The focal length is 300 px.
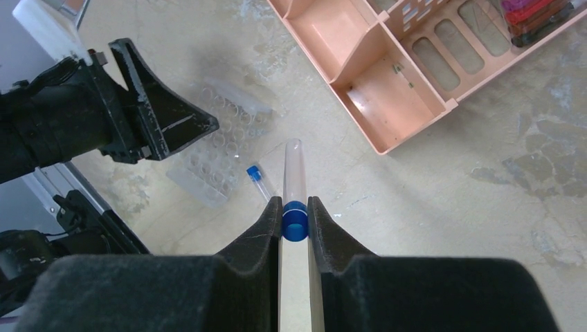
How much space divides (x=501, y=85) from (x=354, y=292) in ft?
0.989

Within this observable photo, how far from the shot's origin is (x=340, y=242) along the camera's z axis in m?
0.088

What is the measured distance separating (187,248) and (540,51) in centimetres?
45.0

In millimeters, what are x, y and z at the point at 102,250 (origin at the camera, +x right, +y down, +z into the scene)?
(-288, 116, 436)

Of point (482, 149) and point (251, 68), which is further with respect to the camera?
point (251, 68)

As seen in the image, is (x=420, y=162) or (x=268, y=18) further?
(x=268, y=18)

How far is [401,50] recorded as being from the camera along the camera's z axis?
0.214 meters

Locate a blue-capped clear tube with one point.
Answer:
[293,181]

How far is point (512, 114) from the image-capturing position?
0.879 feet

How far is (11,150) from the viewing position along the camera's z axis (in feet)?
0.665

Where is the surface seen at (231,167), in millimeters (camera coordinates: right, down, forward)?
(-84, -5, 376)

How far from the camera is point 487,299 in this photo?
1.24 inches

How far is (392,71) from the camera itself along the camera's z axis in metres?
0.296

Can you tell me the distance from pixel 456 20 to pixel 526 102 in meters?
0.097

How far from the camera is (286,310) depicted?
1.217 ft

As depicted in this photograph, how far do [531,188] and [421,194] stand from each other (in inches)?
3.68

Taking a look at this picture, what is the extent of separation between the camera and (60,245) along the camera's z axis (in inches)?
15.77

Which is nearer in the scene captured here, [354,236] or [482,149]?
[482,149]
